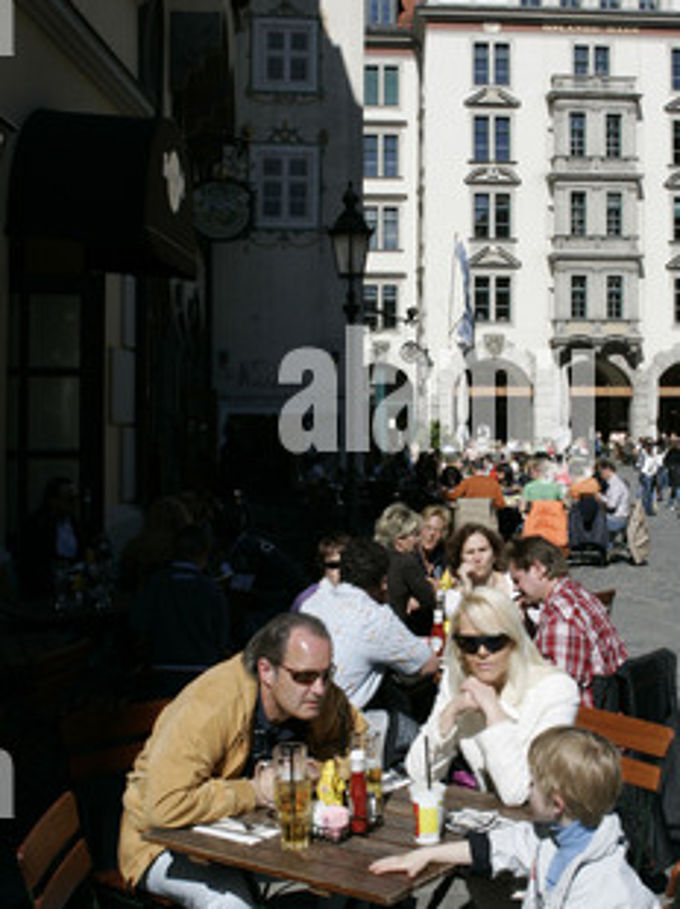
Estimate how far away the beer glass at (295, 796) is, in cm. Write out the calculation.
Opposite edges: (292, 742), (295, 849)
Physical size ≈ 34.2 cm
Apparent size = sqrt((295 - 292)^2 + (849 - 742)^2) = 107 px
Focal length ≈ 1250 px
Distance from the camera = focal length * physical size / apparent size = 1250 * 34.2 / 107 = 399.5 cm
